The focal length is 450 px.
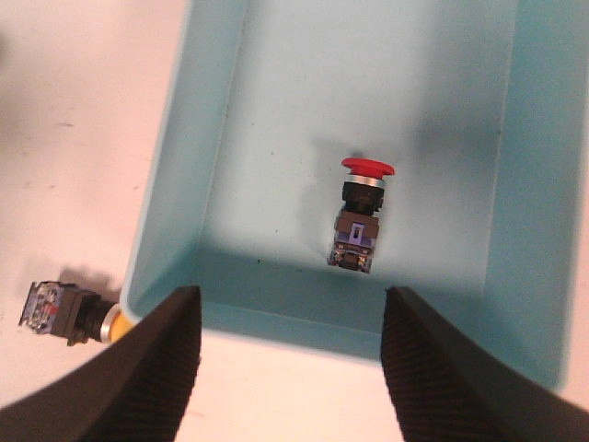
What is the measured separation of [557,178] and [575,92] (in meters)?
0.050

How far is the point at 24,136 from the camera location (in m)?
0.369

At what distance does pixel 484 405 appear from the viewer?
0.066 m

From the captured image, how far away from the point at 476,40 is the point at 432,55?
3.6cm

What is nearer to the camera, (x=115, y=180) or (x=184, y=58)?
(x=184, y=58)

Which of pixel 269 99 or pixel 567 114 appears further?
pixel 269 99

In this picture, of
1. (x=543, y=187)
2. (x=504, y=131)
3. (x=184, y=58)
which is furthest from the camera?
(x=504, y=131)

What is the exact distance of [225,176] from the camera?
1.178ft

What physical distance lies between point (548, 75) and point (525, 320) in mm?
158

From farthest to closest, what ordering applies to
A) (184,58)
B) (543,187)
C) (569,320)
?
(543,187) > (184,58) > (569,320)

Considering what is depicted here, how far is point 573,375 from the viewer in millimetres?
335

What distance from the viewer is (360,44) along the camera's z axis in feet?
1.190

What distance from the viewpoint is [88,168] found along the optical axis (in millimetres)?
364

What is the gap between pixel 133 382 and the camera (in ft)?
0.234

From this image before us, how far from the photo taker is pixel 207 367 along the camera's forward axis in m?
0.347

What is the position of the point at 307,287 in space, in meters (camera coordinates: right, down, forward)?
(0.012, 0.059, 0.345)

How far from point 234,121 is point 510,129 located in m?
0.210

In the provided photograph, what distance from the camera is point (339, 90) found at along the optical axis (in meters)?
0.360

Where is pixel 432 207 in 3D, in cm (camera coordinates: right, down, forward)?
(10.7, -0.2, 34.7)

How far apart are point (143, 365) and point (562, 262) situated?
0.242 metres

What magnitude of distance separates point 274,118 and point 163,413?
0.973ft

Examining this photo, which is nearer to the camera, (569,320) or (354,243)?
(569,320)

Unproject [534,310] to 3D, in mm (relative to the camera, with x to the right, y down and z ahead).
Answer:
(142, 59, 268)
